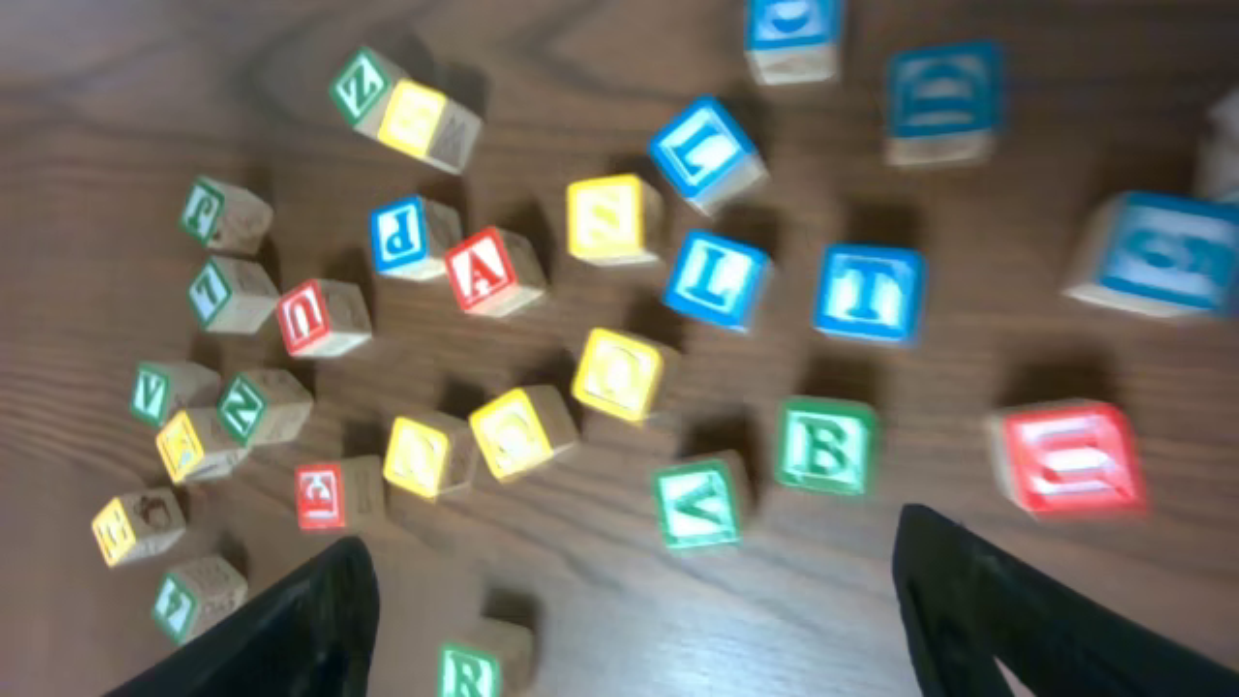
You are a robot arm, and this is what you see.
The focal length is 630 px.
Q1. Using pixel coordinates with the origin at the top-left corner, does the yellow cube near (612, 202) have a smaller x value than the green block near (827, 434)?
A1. yes

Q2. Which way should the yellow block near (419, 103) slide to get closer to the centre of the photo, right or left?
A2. right

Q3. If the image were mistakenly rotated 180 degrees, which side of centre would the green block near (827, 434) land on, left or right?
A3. left

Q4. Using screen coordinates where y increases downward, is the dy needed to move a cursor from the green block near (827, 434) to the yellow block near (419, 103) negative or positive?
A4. negative

